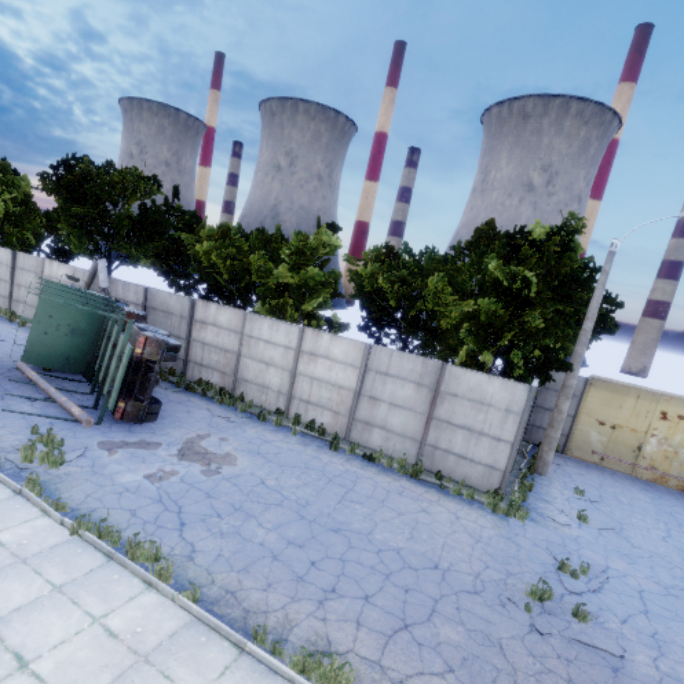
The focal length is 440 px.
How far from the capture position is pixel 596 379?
2043 cm

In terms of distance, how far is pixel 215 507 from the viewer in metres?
9.82

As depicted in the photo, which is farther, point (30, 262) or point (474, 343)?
point (30, 262)

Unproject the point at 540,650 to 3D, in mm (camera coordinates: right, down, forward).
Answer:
(3508, 5500, 7619)

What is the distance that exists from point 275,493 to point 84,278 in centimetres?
1782

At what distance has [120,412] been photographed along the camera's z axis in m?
13.0

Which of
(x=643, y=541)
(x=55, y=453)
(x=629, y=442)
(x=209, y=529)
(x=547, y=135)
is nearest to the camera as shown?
(x=209, y=529)

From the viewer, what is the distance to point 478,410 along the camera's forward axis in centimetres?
1426

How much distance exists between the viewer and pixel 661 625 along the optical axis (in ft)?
30.2

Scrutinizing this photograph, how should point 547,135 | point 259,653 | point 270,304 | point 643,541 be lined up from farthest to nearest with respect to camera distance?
point 547,135, point 270,304, point 643,541, point 259,653

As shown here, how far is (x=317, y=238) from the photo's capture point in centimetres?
1844

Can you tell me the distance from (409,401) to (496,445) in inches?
123

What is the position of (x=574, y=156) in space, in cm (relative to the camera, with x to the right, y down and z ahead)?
(4052, -3212, 8267)

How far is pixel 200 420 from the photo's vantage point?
594 inches

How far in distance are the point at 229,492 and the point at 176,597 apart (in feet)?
13.0

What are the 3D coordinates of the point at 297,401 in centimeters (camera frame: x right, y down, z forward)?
(-177, 239, 1712)

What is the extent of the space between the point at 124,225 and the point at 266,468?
19292 millimetres

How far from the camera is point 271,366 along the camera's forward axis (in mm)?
17571

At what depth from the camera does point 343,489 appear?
12.2 m

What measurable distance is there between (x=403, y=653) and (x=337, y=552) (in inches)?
103

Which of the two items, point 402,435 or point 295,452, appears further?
point 402,435

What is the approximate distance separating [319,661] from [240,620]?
1524mm

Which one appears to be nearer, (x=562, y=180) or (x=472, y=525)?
(x=472, y=525)
